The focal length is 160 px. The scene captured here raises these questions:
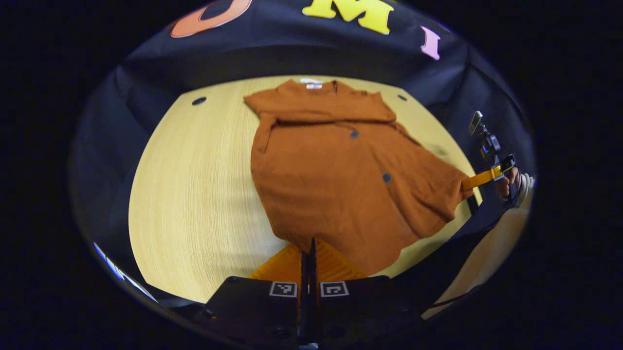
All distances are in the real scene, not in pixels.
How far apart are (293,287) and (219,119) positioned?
42.9 cm

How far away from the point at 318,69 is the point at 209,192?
62.3cm

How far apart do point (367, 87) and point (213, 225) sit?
29.25 inches

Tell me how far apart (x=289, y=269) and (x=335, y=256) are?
0.128ft

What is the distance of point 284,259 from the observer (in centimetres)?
10.6

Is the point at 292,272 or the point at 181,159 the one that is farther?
the point at 181,159

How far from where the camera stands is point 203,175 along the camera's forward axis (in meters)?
0.25

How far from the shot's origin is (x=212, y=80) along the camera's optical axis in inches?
15.76

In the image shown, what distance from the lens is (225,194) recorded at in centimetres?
23.8

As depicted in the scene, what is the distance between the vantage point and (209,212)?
0.22m

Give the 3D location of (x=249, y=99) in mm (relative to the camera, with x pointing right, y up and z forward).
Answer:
(-172, 248, 362)

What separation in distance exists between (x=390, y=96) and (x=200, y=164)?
0.74 m

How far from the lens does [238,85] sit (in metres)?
0.43

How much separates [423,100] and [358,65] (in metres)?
0.62

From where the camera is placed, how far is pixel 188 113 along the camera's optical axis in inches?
13.48

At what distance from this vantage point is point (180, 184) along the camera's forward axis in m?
0.23

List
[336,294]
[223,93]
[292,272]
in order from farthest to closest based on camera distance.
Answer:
[223,93] → [292,272] → [336,294]

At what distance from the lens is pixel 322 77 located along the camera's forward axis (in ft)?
1.70

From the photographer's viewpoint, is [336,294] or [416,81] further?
[416,81]

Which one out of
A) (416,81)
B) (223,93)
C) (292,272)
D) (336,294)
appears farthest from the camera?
(416,81)

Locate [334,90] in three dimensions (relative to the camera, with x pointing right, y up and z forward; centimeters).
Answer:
(8.2, 34.0, 45.1)

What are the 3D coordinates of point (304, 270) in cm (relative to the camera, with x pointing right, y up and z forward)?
(-0.4, -7.3, 9.1)

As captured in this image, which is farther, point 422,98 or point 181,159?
point 422,98
